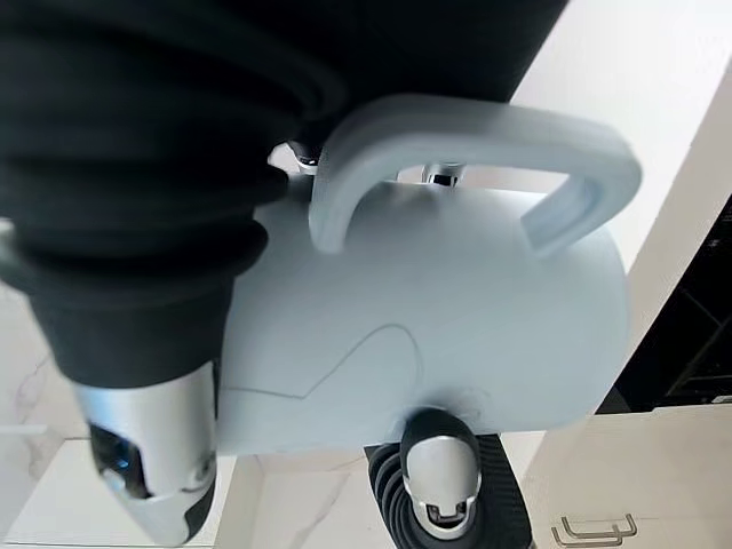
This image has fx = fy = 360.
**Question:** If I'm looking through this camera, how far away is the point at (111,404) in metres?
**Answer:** 0.076 meters

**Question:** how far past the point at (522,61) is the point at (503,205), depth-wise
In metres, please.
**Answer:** 0.046 meters

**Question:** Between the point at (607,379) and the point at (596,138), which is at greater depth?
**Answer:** The point at (607,379)

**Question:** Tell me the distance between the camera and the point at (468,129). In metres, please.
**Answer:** 0.070 meters

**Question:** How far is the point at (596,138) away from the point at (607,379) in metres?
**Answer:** 0.085 meters

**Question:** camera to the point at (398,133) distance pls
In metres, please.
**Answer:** 0.068 meters

